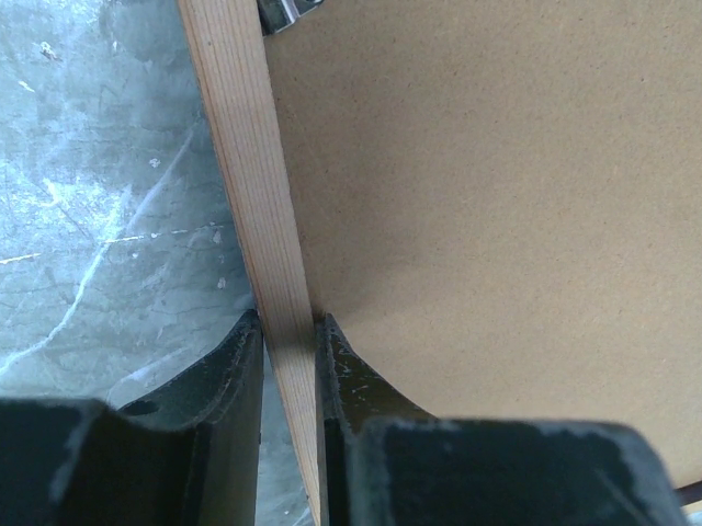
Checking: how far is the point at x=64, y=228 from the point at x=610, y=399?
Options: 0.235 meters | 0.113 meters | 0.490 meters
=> 0.235 meters
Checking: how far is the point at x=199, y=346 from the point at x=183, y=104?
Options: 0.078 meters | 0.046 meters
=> 0.078 meters
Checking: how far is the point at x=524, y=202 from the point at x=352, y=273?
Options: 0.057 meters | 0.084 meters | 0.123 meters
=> 0.057 meters
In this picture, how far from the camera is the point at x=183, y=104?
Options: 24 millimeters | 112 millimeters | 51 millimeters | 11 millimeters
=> 112 millimeters
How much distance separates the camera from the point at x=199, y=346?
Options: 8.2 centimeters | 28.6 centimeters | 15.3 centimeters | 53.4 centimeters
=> 15.3 centimeters
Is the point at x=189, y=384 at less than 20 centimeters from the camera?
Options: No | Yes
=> Yes
